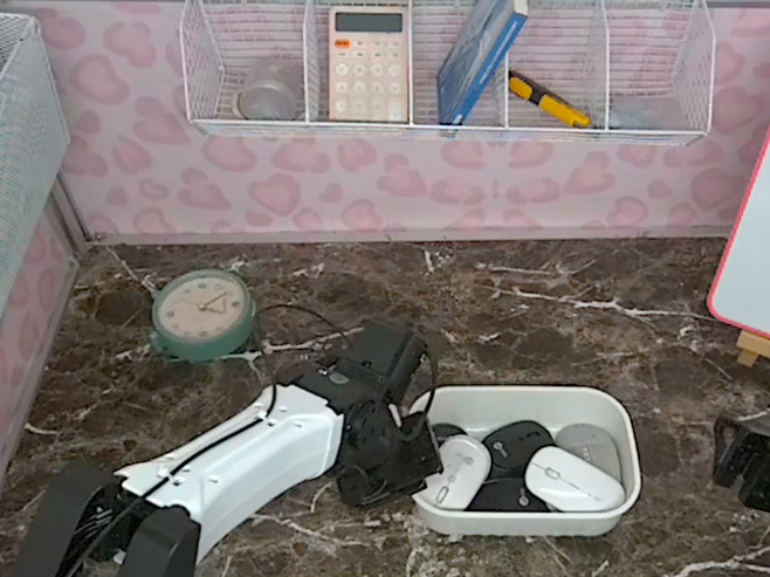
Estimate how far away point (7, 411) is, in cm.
110.4
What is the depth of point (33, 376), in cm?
114.5
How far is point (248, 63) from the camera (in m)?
1.00
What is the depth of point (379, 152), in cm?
117.5
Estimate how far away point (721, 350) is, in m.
1.11
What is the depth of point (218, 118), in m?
1.00
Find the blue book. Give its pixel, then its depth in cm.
(469, 66), 92.9 cm
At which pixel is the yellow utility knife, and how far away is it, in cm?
(547, 102), 98.8 cm
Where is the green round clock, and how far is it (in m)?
(200, 316), 1.117 m
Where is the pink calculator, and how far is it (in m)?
(368, 43), 0.962 m
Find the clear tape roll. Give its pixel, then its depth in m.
(261, 100), 0.996 m
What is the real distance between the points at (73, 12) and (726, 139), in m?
0.82
